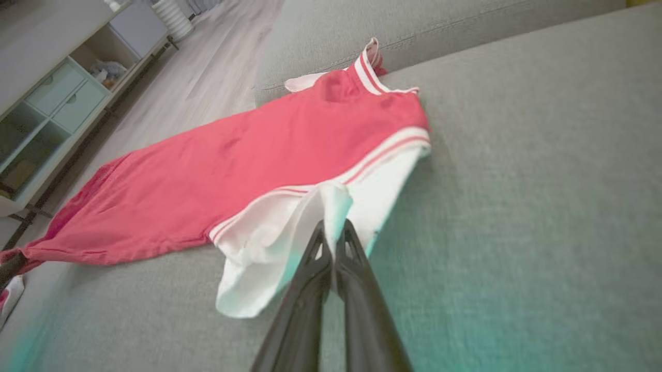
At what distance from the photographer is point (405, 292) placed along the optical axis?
12.3 cm

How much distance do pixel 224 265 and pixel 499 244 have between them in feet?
0.55

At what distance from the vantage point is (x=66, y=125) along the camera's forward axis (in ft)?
5.19

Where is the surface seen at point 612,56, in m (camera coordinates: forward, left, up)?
(0.156, -0.185, 0.100)

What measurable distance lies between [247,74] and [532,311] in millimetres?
1607

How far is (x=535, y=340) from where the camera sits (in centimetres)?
9.6

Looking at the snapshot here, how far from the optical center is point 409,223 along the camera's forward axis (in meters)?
0.14

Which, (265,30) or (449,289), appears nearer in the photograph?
(449,289)

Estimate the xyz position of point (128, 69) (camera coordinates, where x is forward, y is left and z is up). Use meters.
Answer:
(2.100, 1.729, 1.175)

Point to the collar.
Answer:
(369, 67)

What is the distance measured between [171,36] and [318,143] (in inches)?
129.91

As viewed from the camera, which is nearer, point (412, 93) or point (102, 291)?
point (412, 93)

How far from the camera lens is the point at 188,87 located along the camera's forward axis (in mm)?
1696

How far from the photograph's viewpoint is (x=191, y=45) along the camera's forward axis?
233.4 centimetres

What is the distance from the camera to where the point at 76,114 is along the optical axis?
5.378 ft

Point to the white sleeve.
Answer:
(331,201)

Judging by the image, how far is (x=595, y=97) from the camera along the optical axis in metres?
0.14

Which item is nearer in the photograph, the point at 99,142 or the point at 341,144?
the point at 341,144

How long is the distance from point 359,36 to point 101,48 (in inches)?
109.65
